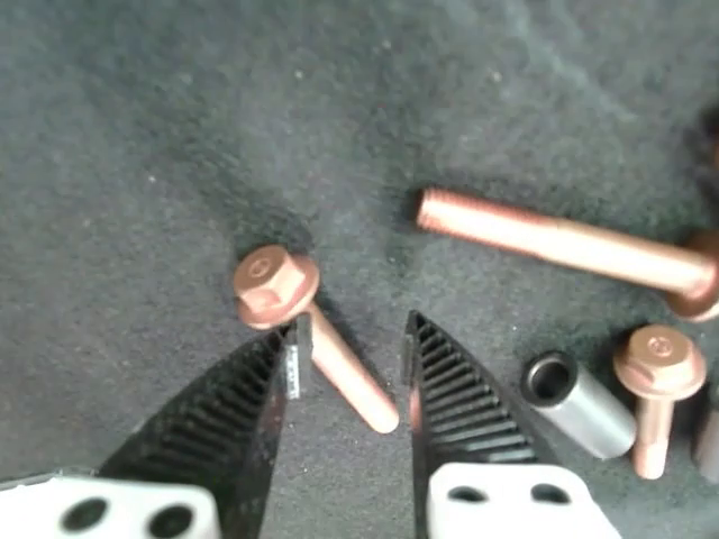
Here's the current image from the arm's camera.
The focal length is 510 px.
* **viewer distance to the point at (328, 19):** 90 millimetres
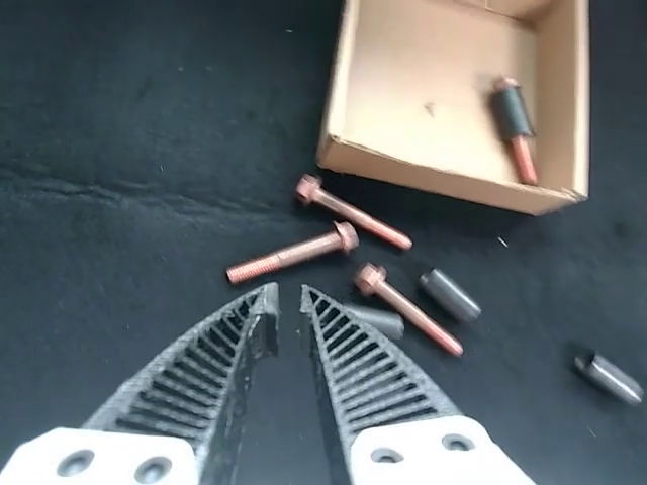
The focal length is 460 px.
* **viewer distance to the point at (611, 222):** 299 millimetres
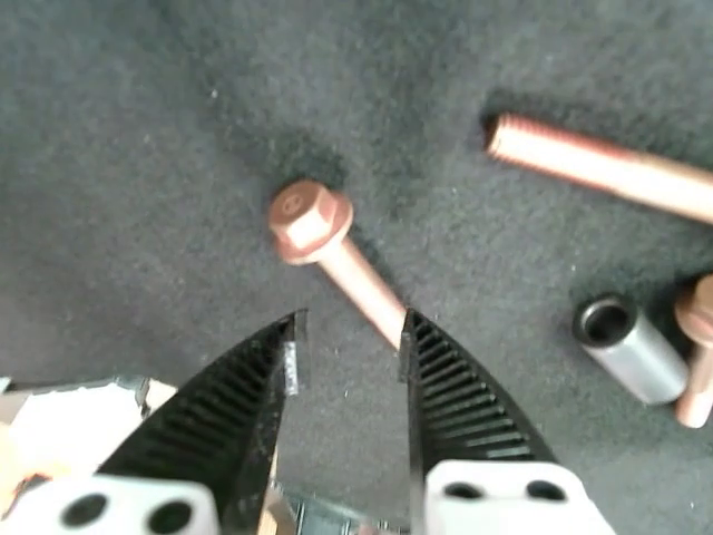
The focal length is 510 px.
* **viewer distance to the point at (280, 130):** 114 millimetres
